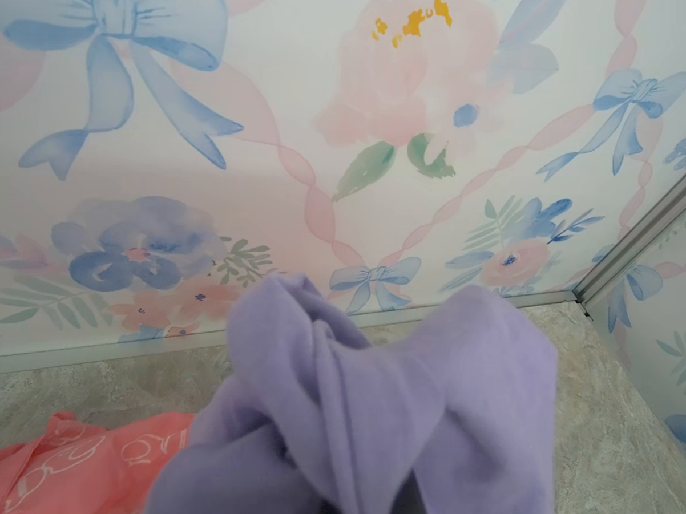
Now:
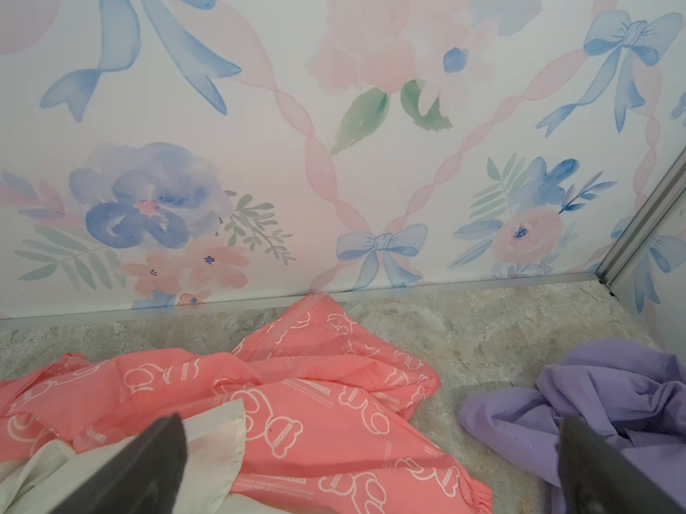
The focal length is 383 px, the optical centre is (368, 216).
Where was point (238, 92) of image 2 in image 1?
[238, 148]
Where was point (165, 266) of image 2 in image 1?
[153, 304]
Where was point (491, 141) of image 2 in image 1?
[491, 185]
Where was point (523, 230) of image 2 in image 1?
[511, 259]
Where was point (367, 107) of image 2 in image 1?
[372, 159]
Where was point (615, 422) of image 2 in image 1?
hidden
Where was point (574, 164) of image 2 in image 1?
[568, 202]
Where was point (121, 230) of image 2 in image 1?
[108, 276]
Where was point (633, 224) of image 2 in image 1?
[614, 251]
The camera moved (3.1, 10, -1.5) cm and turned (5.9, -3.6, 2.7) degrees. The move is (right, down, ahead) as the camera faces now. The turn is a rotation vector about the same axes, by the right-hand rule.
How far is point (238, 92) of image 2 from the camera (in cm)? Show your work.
Same point in image 1: (238, 148)
Lens distortion: small, but non-square pixels can throw off triangulation
Depth by eye ≈ 38.9 cm
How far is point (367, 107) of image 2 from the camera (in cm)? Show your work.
Same point in image 1: (372, 159)
Lens distortion: small, but non-square pixels can throw off triangulation
Depth by eye ≈ 43.9 cm
